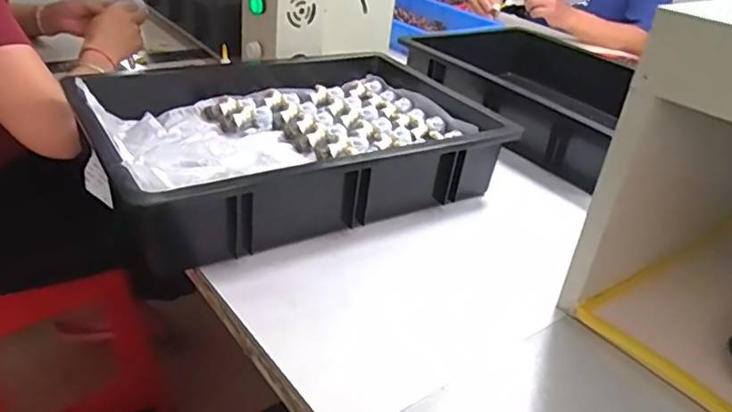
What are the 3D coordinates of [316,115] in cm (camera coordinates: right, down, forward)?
(-6.3, -11.5, 74.5)

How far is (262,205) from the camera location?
0.53 metres

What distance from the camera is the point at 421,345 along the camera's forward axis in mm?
500

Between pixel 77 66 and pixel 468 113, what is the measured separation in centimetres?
55.2

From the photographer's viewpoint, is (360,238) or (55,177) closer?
(360,238)

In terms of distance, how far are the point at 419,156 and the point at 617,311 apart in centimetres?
24.0

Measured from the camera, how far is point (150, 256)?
51.1cm

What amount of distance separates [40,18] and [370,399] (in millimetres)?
891

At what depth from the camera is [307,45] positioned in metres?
0.90

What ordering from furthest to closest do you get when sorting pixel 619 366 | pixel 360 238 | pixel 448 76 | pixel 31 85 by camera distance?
pixel 448 76, pixel 31 85, pixel 360 238, pixel 619 366

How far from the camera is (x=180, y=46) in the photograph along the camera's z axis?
3.525 ft

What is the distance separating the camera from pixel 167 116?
722mm

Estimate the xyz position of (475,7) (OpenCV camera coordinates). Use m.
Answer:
(0.273, -0.495, 1.464)

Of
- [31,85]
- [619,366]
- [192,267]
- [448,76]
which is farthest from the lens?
[448,76]

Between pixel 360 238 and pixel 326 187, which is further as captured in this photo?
pixel 360 238

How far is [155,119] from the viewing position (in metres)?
0.71

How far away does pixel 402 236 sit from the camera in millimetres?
633

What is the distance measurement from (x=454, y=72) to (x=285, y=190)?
0.48m

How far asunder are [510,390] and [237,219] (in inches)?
10.73

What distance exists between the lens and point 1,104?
2.462 feet

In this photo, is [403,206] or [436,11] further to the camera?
[436,11]

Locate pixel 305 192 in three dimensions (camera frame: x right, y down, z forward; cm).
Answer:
(-5.7, -1.3, 55.1)

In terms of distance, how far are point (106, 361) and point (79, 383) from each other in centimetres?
9.5
